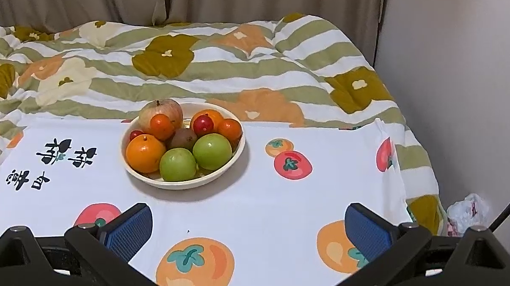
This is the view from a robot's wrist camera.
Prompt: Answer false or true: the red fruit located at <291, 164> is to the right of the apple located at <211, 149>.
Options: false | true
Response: true

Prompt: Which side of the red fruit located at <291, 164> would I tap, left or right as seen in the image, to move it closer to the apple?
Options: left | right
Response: right

